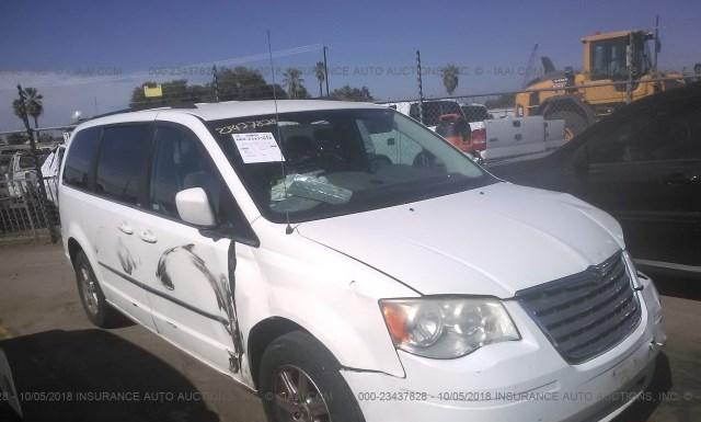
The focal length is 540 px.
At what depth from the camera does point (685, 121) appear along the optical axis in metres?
4.08

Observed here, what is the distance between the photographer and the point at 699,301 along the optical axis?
14.1 feet

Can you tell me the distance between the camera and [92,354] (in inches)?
173

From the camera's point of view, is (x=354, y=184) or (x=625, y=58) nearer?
(x=354, y=184)

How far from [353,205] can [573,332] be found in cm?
121

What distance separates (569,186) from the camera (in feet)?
15.1

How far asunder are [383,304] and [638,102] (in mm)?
3428

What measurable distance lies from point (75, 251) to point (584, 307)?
14.5ft

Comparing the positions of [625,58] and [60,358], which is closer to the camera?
[60,358]

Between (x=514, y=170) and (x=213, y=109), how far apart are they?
2.82 m

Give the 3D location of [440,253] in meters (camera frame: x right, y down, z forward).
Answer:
(0.38, 0.18, 2.28)

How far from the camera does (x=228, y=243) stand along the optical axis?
278 centimetres

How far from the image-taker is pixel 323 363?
2.27 m

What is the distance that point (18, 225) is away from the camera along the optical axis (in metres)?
9.81

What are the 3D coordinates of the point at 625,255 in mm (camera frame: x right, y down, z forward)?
(1389, 226, 2709)

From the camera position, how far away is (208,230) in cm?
283

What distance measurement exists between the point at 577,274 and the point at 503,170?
9.06ft

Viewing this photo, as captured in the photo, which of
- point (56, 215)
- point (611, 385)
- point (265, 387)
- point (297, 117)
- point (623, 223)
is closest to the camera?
point (611, 385)

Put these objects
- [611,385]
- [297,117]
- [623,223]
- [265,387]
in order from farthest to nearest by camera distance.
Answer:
[623,223] > [297,117] > [265,387] > [611,385]

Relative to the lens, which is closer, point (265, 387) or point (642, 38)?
point (265, 387)

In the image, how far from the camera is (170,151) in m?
3.45

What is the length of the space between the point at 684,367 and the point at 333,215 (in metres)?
2.45

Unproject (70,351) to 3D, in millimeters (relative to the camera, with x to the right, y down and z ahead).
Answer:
(-2357, 1181, 4523)
